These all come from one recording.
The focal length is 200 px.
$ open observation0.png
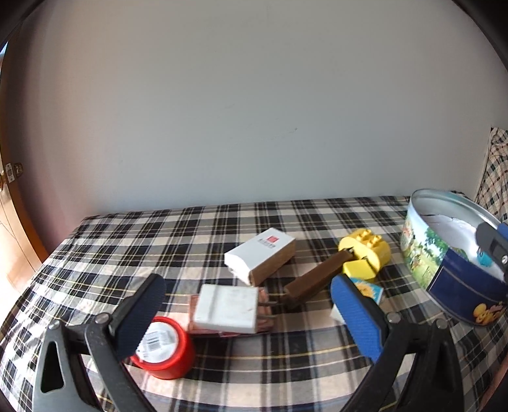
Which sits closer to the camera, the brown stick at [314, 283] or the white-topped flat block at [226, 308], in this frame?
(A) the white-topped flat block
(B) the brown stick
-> (A) the white-topped flat block
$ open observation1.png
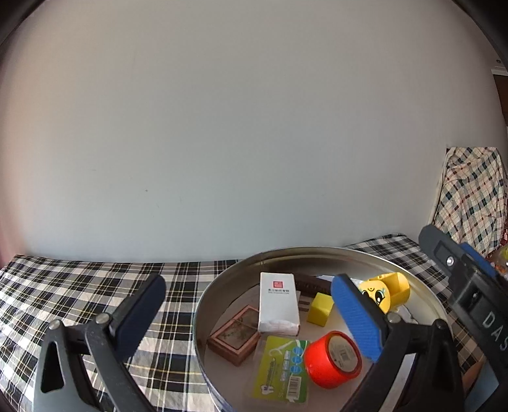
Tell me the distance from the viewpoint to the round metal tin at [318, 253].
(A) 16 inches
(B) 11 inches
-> (B) 11 inches
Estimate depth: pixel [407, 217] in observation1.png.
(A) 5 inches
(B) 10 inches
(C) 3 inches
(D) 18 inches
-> (D) 18 inches
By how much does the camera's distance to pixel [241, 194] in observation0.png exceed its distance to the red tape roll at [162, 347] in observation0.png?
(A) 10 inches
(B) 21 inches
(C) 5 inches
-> (A) 10 inches
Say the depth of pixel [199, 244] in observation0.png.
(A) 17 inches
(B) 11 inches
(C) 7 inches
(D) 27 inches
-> (B) 11 inches
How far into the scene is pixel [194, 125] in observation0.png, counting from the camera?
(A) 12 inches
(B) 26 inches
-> (A) 12 inches
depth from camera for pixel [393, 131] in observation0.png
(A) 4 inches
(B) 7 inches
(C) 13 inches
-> (C) 13 inches
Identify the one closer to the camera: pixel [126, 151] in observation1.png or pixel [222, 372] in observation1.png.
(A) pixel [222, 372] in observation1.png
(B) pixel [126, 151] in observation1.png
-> (A) pixel [222, 372] in observation1.png
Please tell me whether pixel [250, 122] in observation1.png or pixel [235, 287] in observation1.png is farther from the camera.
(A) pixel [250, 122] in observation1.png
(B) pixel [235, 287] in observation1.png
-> (A) pixel [250, 122] in observation1.png
